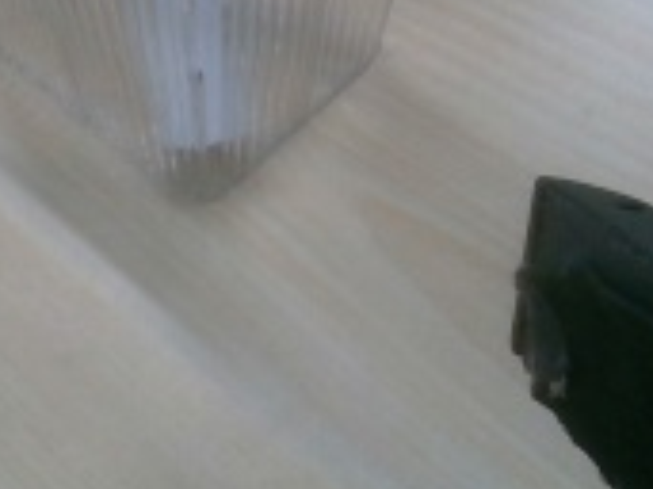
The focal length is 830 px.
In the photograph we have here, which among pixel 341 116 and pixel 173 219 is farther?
pixel 341 116

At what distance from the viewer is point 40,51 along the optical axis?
0.699 feet

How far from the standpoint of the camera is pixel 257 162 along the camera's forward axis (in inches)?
8.76

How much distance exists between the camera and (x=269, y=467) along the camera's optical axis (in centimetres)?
18.5

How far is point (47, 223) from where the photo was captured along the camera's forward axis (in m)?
0.209

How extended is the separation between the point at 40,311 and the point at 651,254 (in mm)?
151

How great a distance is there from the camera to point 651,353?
83 mm

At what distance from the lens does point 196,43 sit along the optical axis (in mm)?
163

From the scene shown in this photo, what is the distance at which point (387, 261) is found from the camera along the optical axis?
0.703 ft

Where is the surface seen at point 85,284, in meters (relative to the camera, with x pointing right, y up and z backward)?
(-0.060, -0.010, -0.202)

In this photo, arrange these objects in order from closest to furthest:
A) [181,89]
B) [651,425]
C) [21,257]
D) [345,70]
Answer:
[651,425] → [181,89] → [21,257] → [345,70]

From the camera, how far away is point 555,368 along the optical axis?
0.320ft

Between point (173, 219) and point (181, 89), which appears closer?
point (181, 89)

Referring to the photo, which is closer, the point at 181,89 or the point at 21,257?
the point at 181,89

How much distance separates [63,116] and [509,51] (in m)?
0.133

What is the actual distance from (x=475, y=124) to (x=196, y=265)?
0.289ft

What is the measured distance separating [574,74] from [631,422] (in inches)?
7.23

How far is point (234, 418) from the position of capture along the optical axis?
18.9cm

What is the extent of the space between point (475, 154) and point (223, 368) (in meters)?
0.092

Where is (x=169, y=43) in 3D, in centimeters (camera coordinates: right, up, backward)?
(-3.2, 4.1, -16.5)

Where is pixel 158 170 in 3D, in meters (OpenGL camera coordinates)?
(-0.044, 0.020, -0.216)

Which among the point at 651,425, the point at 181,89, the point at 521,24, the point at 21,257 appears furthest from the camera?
the point at 521,24

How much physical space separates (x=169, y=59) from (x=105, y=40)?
22 millimetres
